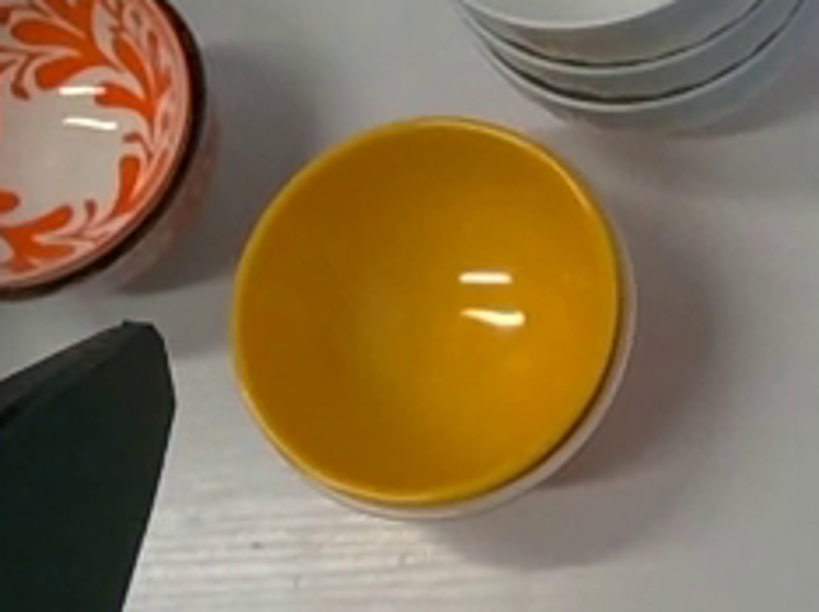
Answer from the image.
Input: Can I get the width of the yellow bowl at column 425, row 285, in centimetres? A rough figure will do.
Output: 11 centimetres
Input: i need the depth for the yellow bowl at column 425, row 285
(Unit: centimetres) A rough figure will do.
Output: 42 centimetres
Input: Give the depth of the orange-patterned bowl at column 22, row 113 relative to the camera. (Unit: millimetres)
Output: 473 millimetres
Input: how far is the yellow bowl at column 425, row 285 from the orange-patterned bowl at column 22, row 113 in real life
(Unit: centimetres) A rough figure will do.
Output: 16 centimetres
